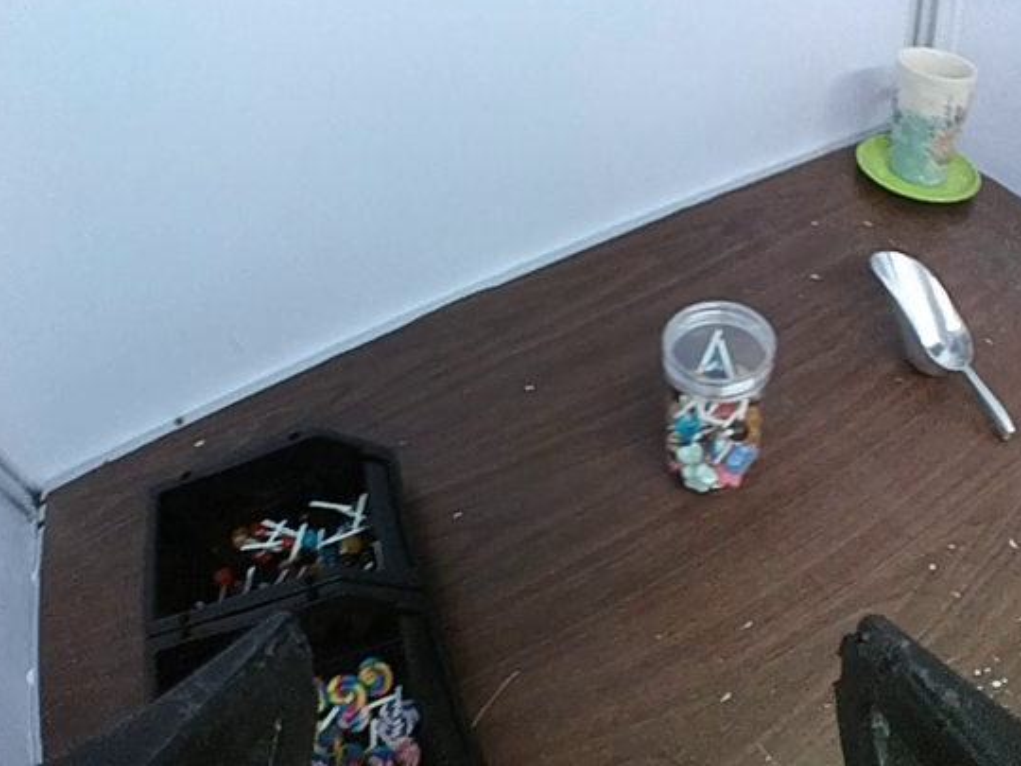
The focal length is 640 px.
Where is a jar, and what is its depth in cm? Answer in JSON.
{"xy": [719, 345], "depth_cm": 36.9}
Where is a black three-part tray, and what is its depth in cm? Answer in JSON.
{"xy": [358, 604], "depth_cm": 32.6}
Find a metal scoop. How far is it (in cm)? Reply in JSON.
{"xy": [938, 339], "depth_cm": 45.1}
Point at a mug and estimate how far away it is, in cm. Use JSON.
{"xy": [934, 93], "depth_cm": 55.1}
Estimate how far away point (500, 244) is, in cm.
61.2
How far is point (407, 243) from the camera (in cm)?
56.6
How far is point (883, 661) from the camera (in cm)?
7.6
